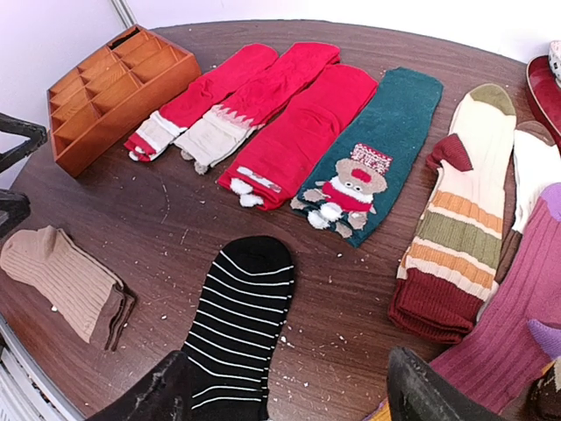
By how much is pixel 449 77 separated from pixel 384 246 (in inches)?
11.45

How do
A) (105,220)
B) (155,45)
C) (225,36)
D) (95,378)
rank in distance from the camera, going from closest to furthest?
(95,378) < (105,220) < (155,45) < (225,36)

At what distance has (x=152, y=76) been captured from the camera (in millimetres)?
434

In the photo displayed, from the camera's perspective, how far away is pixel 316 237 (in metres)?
0.282

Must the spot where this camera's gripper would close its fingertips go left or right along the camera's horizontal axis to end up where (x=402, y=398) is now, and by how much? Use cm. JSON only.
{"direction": "right", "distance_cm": 3.7}

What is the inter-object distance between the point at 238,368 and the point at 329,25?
54.9 centimetres

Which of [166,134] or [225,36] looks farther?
[225,36]

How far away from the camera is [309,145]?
324 millimetres

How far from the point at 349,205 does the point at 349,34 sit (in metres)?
0.350

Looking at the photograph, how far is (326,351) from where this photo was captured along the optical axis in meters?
0.229

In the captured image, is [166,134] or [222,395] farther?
[166,134]

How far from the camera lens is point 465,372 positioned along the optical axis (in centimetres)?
18.4

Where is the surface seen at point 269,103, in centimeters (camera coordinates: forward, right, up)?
(37.0, -1.9, 13.5)

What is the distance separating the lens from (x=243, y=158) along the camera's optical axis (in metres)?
0.327

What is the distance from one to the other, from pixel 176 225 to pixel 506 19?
604mm

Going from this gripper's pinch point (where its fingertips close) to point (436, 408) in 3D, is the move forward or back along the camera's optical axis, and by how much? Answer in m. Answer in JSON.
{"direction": "back", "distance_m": 0.034}

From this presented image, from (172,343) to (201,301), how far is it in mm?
53

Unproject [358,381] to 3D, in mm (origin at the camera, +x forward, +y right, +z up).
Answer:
(212, 61, -143)

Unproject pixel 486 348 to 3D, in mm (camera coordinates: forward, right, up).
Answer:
(184, 163, -113)

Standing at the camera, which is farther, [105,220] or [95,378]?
[105,220]

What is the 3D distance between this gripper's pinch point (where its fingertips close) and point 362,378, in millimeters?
160

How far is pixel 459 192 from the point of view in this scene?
0.255 meters

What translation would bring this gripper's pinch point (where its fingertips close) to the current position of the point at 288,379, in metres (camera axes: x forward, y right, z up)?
(0.130, 0.002, -0.089)

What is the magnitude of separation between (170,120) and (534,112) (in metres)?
0.522

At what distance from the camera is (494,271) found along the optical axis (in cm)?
22.1

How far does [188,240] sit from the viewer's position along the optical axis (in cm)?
30.4

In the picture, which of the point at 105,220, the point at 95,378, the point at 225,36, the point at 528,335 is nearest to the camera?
the point at 528,335
